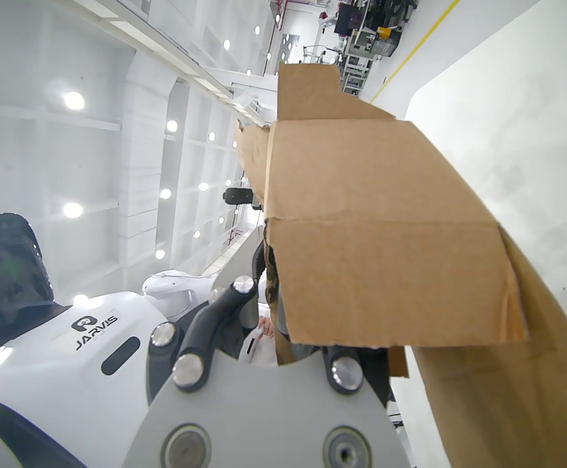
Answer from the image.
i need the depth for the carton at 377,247 0.06 metres
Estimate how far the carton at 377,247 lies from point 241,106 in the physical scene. 5.43 metres
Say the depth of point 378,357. 0.06 metres
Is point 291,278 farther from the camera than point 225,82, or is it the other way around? point 225,82
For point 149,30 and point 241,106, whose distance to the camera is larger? point 241,106
